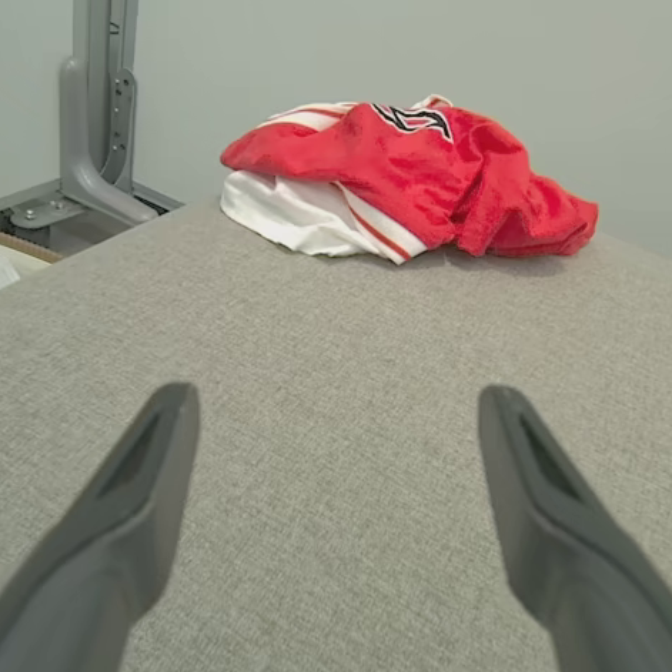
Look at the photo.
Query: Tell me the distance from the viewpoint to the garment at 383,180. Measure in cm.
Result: approximately 38.1 cm
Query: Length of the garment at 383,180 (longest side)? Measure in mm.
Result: approximately 179 mm
